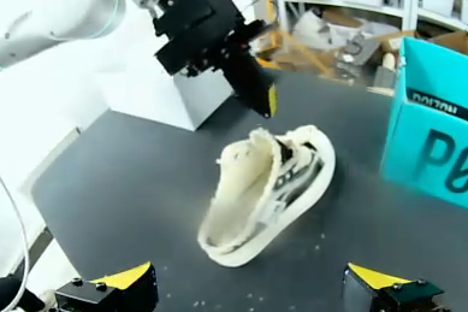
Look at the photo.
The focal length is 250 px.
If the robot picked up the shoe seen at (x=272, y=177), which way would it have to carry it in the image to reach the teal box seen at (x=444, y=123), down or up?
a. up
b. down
a.
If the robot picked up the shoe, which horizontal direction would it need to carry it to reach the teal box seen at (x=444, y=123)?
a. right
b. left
a.
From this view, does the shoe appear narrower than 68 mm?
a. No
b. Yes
a.
